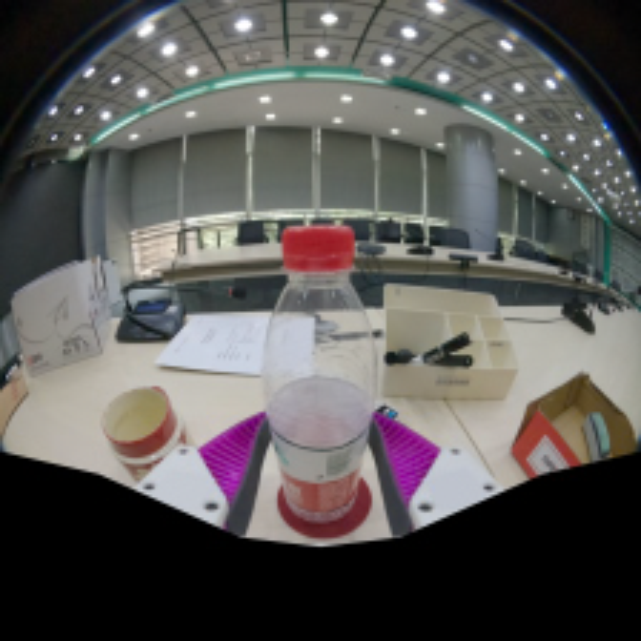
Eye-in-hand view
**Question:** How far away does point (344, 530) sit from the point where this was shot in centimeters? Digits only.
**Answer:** 15.5

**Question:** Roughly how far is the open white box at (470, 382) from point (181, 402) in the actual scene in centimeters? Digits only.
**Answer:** 41.4

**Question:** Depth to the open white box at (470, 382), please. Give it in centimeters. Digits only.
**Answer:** 29.9

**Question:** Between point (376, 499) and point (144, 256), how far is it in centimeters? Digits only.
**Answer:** 572.3

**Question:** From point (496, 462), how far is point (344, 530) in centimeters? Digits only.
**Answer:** 19.1

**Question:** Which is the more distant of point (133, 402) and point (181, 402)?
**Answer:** point (181, 402)

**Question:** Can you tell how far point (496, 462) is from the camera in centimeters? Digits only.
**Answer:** 19.8

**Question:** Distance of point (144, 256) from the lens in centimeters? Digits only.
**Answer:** 417.7

